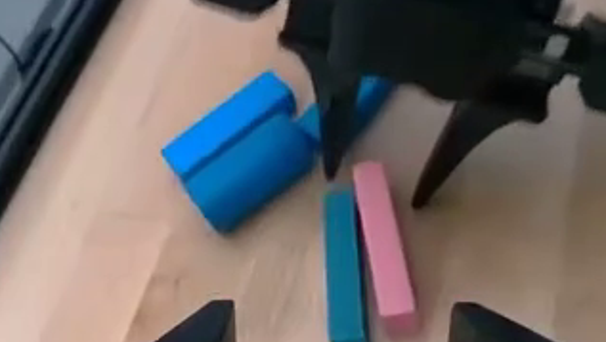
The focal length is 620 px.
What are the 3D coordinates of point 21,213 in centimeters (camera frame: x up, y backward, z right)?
(-2.5, -35.4, -16.4)

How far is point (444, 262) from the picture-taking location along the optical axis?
0.275 meters

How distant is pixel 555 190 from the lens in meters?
0.282

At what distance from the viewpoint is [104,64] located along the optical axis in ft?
1.333

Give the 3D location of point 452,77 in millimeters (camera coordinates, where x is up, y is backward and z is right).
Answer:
(28, -190, 45)

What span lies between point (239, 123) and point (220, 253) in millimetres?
70

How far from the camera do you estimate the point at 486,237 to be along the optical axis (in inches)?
10.89

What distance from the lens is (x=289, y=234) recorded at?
302mm

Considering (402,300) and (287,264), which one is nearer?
(402,300)

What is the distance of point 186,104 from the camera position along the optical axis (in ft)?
1.208

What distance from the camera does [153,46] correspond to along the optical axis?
40.3cm

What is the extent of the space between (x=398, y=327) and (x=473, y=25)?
132 mm

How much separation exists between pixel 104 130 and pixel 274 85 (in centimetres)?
11.2

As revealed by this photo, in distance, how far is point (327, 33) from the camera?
0.249m

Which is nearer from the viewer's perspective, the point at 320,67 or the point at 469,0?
the point at 469,0

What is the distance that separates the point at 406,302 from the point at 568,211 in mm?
88

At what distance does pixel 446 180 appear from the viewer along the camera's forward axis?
0.297m

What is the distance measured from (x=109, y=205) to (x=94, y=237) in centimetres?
2.1

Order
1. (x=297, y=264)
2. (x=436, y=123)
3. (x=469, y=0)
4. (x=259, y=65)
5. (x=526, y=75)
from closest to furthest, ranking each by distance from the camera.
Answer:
(x=469, y=0) < (x=526, y=75) < (x=297, y=264) < (x=436, y=123) < (x=259, y=65)

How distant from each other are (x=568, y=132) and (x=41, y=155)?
11.64 inches

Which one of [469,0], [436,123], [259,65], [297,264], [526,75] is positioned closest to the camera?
[469,0]

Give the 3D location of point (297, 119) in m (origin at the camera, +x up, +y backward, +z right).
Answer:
(0.026, -0.323, -0.003)
